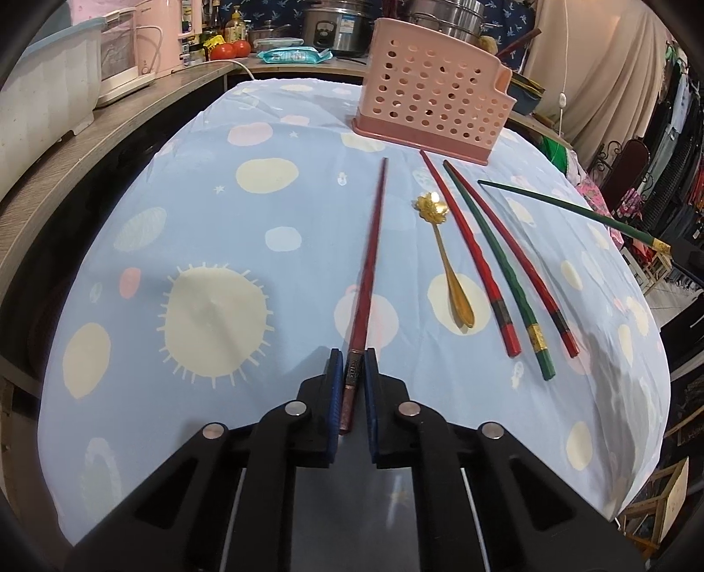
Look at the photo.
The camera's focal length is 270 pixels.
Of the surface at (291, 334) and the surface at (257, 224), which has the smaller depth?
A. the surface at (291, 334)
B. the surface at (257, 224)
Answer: A
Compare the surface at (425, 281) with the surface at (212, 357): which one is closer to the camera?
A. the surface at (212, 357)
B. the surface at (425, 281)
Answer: A
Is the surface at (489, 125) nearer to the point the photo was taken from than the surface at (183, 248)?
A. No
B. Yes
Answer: A
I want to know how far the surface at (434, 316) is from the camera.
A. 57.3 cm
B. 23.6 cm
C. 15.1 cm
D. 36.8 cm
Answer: C
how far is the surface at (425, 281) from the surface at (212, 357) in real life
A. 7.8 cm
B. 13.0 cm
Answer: B
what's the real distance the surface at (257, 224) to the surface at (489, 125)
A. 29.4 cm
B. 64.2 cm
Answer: A
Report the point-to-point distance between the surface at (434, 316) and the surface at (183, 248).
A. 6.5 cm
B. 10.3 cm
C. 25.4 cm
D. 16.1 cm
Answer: D
